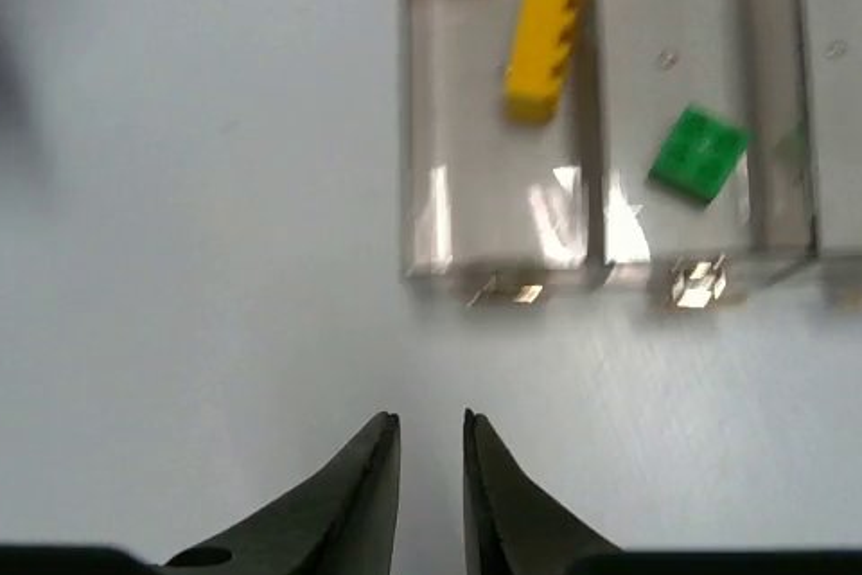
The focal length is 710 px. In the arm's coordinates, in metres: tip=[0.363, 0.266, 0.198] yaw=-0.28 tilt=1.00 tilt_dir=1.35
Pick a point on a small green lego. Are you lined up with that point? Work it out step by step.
Small green lego: at (697, 160)
Where the gripper would land if lowered vertically: (485, 428)
Offset right in the picture: about 0.095 m
Offset up in the picture: about 0.119 m
Picture right, in the arm's axes = (cos(yaw), sin(yaw)) = (cos(-0.28), sin(-0.28)) = (0.961, -0.276)
Picture up, in the arm's axes = (-sin(yaw), cos(yaw)) = (0.276, 0.961)
Move = offset right * picture right + offset up * picture up = 0.095 * (0.961, -0.276) + 0.119 * (0.276, 0.961) = (0.124, 0.088) m
New position = tip + move = (0.363, 0.266) + (0.124, 0.088) = (0.487, 0.354) m
Distance to move = sqrt(0.124^2 + 0.088^2) = 0.152 m
Lined up (within 0.02 m)? 0.152 >= 0.02, so no
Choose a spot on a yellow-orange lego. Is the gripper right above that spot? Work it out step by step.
Yellow-orange lego: at (550, 13)
Where the gripper would land if lowered vertically: (485, 428)
Offset right in the picture: about 0.030 m
Offset up in the picture: about 0.185 m
Picture right, in the arm's axes = (cos(yaw), sin(yaw)) = (cos(-0.28), sin(-0.28)) = (0.961, -0.276)
Picture up, in the arm's axes = (-sin(yaw), cos(yaw)) = (0.276, 0.961)
Move = offset right * picture right + offset up * picture up = 0.030 * (0.961, -0.276) + 0.185 * (0.276, 0.961) = (0.080, 0.170) m
New position = tip + move = (0.363, 0.266) + (0.080, 0.170) = (0.443, 0.436) m
Distance to move = sqrt(0.080^2 + 0.170^2) = 0.188 m
Lined up (within 0.02 m)? 0.188 >= 0.02, so no
